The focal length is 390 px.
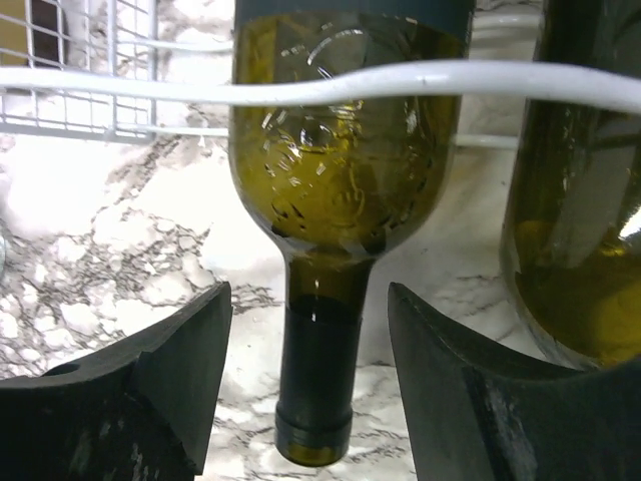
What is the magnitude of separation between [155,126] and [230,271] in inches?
3.66

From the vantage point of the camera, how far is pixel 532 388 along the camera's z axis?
0.141ft

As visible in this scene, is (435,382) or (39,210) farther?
(39,210)

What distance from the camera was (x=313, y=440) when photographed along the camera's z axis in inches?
5.52

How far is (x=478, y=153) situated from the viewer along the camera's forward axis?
0.519ft

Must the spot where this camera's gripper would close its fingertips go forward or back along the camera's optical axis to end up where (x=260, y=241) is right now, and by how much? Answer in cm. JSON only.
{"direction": "forward", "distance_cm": 5.7}

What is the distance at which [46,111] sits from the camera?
0.261 metres

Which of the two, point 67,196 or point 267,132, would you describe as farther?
point 67,196

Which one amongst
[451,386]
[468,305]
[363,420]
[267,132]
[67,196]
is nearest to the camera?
[451,386]

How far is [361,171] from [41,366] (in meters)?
0.327

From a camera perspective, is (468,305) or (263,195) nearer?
(263,195)

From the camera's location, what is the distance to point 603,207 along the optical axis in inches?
3.50

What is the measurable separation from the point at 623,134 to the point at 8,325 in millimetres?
405

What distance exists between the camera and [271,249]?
0.204 meters

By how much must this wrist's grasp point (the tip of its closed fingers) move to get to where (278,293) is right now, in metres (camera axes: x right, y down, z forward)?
(-0.018, 0.007, 0.057)

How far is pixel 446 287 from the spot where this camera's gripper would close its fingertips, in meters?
0.063

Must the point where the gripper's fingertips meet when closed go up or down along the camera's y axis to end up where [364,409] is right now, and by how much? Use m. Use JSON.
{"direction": "down", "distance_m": 0.063}

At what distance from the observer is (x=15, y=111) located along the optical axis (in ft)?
0.898

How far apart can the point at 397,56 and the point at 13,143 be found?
0.996 feet

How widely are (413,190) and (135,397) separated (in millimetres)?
83

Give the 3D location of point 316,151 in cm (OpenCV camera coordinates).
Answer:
(-0.2, -2.4, 10.2)

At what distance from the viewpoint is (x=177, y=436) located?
0.092 meters

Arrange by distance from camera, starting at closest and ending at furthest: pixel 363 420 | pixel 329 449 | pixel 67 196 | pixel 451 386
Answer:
pixel 451 386, pixel 329 449, pixel 363 420, pixel 67 196

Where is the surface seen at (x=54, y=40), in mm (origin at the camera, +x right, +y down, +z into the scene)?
(-163, -123, 236)

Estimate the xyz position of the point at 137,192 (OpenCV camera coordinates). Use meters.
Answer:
(-0.113, -0.031, 0.236)

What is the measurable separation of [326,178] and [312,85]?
0.036 m

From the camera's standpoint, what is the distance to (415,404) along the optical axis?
0.099 m
